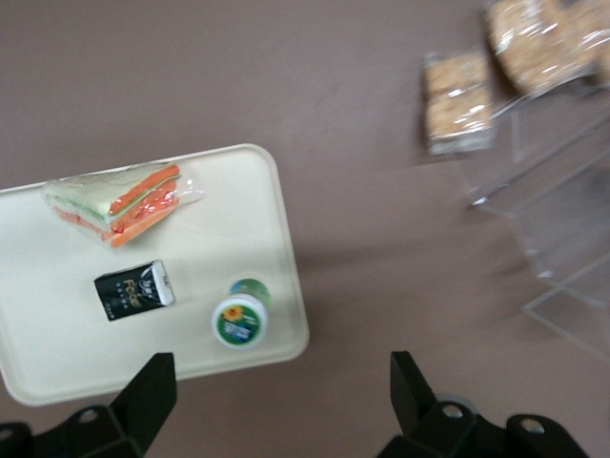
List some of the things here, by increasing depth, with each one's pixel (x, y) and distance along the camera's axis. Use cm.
- packaged sandwich: [115, 207]; 34.1 cm
- green white bottle: [240, 322]; 37.2 cm
- packaged sandwich: [458, 111]; 38.6 cm
- packaged sandwich: [534, 42]; 38.8 cm
- black eraser: [147, 286]; 42.0 cm
- clear plastic container: [548, 173]; 44.0 cm
- white tray: [58, 343]; 45.9 cm

